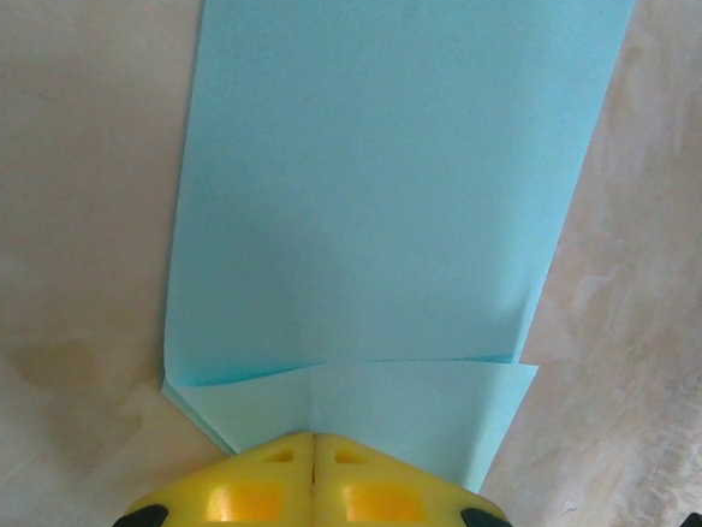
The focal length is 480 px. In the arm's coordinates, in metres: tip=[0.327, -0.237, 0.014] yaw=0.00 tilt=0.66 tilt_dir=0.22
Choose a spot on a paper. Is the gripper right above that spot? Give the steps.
Paper: pixel (387, 142)
Going straight down, the gripper lands at: (309, 453)
Error right in the image ≈ 0.016 m
Error up in the image ≈ 0.060 m
Image right, in the arm's axes = (cos(yaw), sin(yaw)) = (cos(0.00), sin(0.00)) = (1.000, 0.000)
Image up, in the arm's axes = (-sin(yaw), cos(yaw)) = (0.000, 1.000)
Move = error right × image right + error up × image up = 0.016 × (1.000, 0.000) + 0.060 × (0.000, 1.000) = (0.016, 0.060) m
Target = tip + move = (0.327, -0.237) + (0.016, 0.060) = (0.343, -0.177) m
Length of the move = √(0.016² + 0.060²) = 0.062 m
Lined up (within 0.02 m)? 0.062 ≥ 0.02, so no
